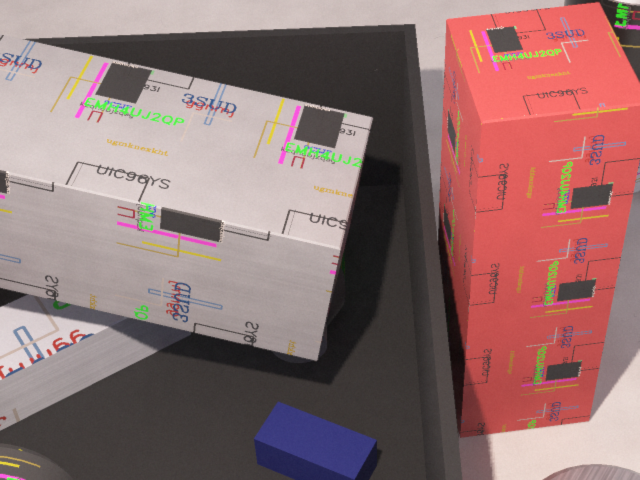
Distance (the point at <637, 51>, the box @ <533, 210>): 20 cm
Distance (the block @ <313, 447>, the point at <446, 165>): 15 cm
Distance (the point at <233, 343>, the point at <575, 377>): 19 cm
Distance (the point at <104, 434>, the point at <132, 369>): 4 cm
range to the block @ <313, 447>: 60 cm
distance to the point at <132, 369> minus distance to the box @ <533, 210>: 15 cm
